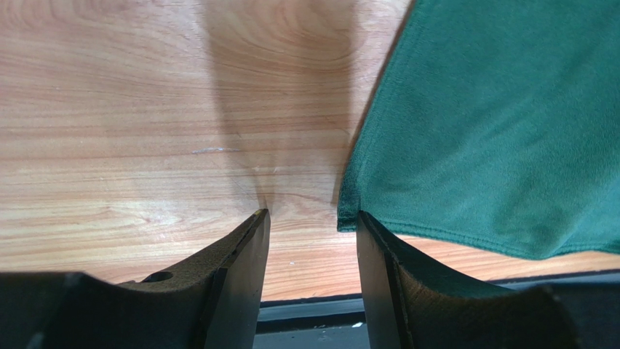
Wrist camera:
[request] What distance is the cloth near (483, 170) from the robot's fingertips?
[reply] about 8.5 cm
